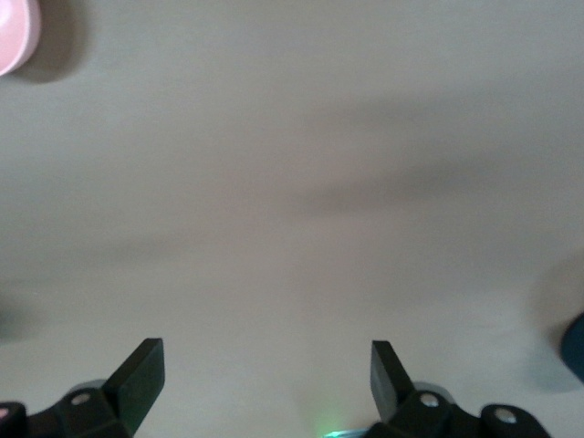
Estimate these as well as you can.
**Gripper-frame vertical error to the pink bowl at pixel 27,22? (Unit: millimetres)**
222 millimetres up

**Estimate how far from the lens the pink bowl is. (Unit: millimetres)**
324 millimetres

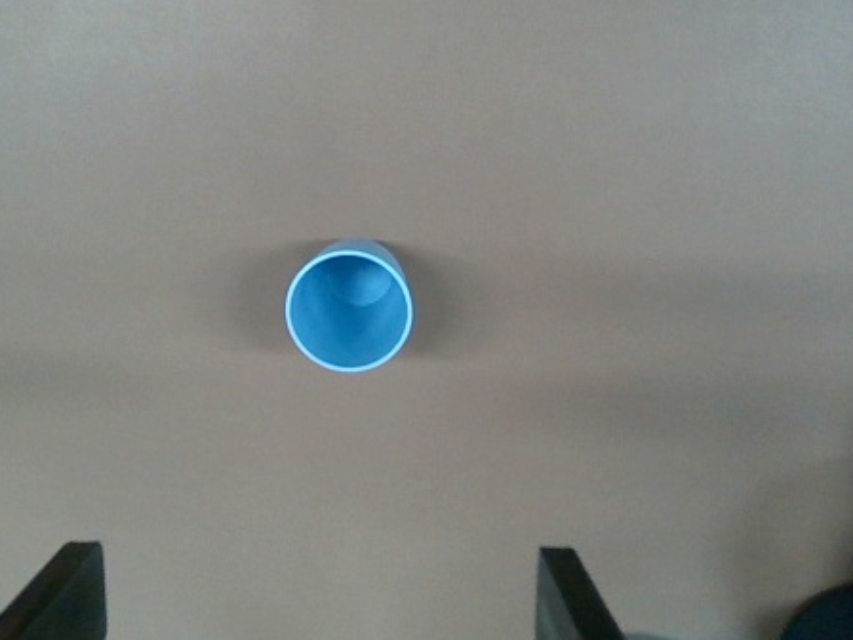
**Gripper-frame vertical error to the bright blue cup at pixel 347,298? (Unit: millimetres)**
12 millimetres up

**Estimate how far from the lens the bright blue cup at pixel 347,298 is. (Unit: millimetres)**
561 millimetres

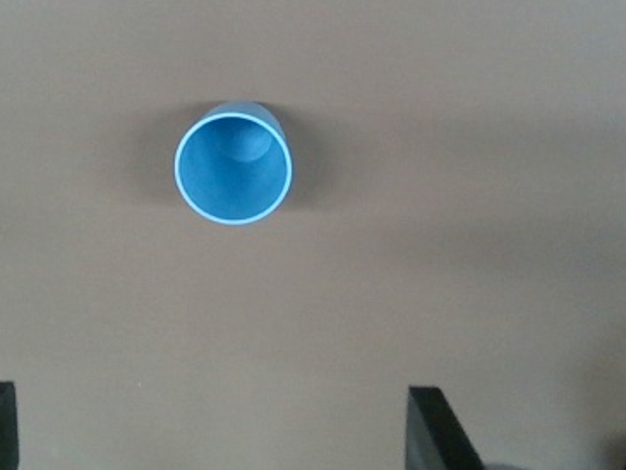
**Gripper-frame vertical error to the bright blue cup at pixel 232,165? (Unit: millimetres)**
11 millimetres up

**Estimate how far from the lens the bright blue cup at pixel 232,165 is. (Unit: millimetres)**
544 millimetres

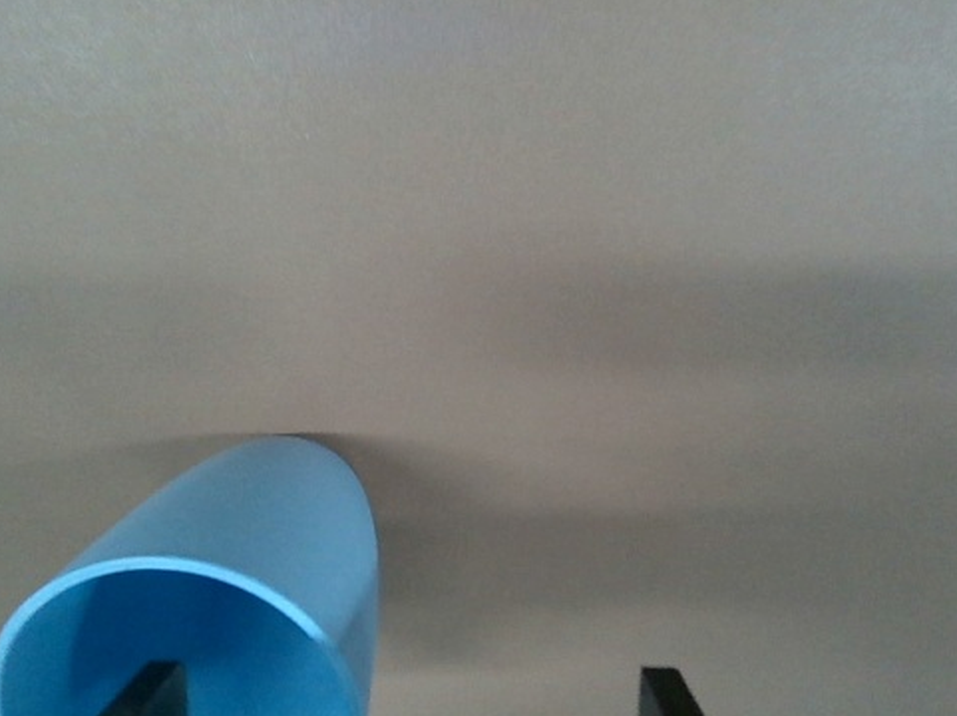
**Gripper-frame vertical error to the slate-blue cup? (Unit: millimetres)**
28 millimetres up

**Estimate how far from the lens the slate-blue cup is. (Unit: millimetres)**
150 millimetres

